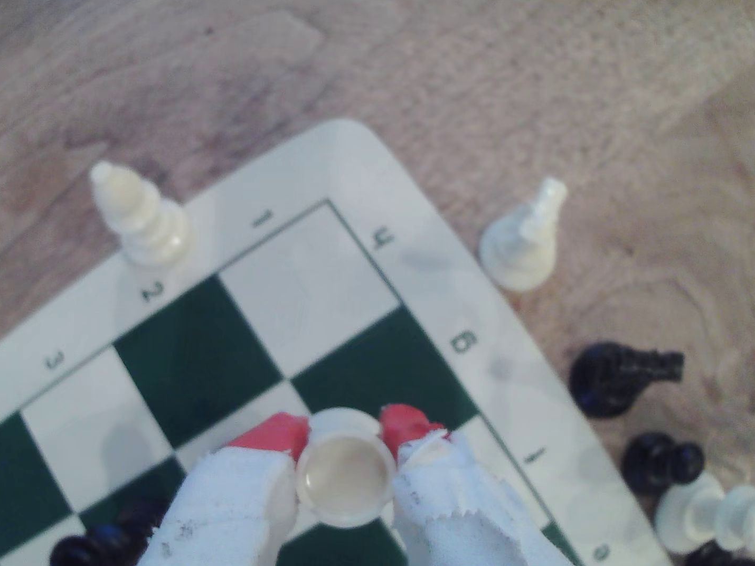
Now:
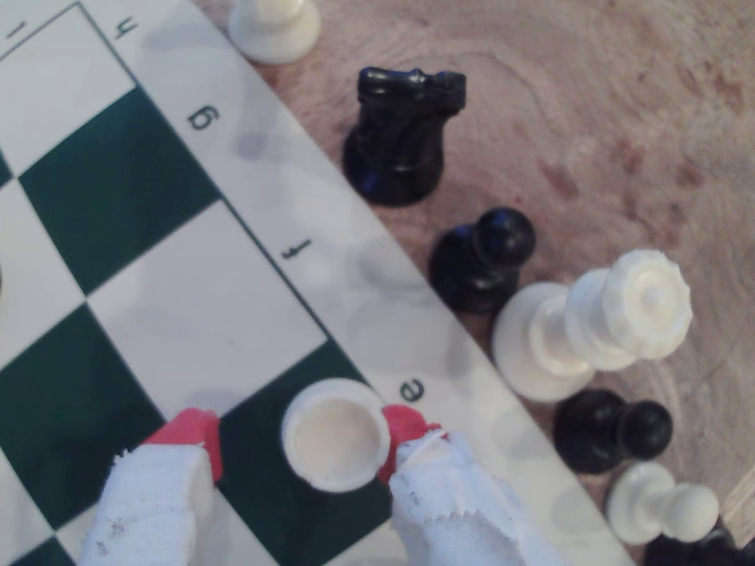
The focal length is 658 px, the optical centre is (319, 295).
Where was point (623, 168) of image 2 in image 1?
[753, 372]
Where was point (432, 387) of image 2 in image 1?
[614, 550]
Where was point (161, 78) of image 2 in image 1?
[424, 298]
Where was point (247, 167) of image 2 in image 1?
[500, 388]
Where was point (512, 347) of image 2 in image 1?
[670, 521]
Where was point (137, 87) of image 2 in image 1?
[402, 306]
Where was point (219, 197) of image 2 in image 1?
[478, 413]
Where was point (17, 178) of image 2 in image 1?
[288, 380]
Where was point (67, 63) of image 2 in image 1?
[326, 268]
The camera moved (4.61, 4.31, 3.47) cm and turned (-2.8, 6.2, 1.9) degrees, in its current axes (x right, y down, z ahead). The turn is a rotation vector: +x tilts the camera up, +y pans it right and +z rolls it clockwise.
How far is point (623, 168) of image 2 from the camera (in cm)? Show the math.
Match in image 1: (753, 372)
Lens distortion: too large to triangulate
Depth by eye ≈ 14.0 cm
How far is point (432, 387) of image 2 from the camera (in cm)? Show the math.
Match in image 1: (614, 550)
Lens distortion: too large to triangulate
Depth by eye ≈ 13.0 cm
